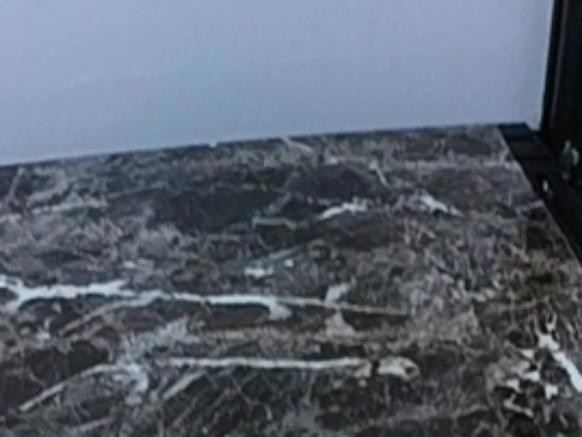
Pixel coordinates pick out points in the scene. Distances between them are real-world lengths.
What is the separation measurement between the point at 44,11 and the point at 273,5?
0.151 m

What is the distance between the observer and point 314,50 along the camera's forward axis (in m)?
0.488

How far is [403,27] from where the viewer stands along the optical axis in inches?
19.00

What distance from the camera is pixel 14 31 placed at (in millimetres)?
464

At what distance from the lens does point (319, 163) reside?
1.488 feet

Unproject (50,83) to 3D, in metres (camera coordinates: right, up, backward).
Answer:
(-0.165, 0.093, -0.486)

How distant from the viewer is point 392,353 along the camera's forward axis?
12.16 inches

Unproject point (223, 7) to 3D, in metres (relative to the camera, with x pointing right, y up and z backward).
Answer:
(-0.044, 0.136, -0.468)

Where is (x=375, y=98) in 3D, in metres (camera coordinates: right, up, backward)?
(0.058, 0.083, -0.508)

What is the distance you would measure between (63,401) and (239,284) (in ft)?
0.338

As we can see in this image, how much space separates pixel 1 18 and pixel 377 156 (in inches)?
10.42

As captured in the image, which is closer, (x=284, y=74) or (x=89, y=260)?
(x=89, y=260)

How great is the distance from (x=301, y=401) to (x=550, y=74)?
32.4cm

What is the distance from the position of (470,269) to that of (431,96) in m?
0.191

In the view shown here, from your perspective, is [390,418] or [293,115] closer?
[390,418]

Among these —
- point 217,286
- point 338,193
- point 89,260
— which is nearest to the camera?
point 217,286

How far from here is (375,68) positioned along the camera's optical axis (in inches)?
19.56

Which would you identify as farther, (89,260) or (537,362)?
(89,260)

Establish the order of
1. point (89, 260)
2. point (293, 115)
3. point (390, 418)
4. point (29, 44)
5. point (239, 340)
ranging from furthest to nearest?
1. point (293, 115)
2. point (29, 44)
3. point (89, 260)
4. point (239, 340)
5. point (390, 418)

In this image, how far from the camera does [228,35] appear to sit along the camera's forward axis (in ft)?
1.569

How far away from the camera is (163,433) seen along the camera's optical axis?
0.279 meters

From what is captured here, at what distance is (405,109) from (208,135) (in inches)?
5.47

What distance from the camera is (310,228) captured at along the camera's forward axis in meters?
0.393
